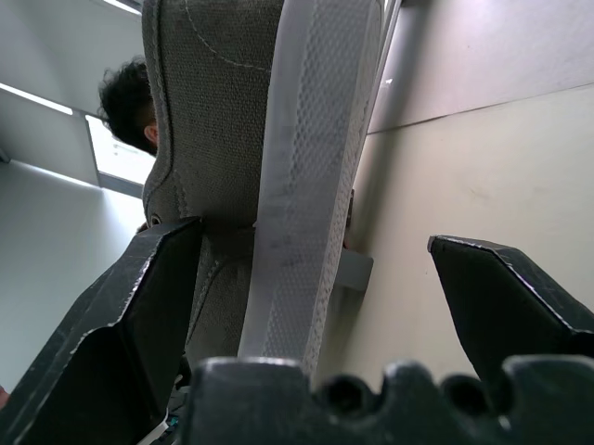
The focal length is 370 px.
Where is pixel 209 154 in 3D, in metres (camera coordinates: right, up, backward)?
(-0.023, 0.018, -0.101)

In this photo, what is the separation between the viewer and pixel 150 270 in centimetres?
6.7

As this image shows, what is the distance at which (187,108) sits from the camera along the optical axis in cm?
9.6

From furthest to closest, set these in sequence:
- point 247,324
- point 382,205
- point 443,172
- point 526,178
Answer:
1. point 382,205
2. point 443,172
3. point 526,178
4. point 247,324

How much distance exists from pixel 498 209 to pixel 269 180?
0.249m

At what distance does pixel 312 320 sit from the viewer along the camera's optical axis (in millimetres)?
93

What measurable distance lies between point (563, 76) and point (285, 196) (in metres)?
0.280

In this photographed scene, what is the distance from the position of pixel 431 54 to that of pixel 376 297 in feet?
0.976

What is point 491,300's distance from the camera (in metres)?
0.077

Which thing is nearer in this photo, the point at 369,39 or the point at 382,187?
the point at 369,39

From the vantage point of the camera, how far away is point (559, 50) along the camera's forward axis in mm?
268

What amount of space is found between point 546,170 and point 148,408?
0.279 m

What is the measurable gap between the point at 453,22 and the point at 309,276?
0.445 metres

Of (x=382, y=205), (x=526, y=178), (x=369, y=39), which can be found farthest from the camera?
(x=382, y=205)

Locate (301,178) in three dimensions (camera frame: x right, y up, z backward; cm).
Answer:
(0.2, 1.0, -8.2)

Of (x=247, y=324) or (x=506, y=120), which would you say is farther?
(x=506, y=120)

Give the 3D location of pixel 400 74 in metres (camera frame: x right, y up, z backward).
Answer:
(0.145, 0.198, -0.493)

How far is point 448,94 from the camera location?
385 millimetres

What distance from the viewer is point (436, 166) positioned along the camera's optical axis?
36.6 cm

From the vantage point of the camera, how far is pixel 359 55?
0.076 m

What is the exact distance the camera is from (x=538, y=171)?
253mm

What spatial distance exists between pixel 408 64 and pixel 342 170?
18.37 inches
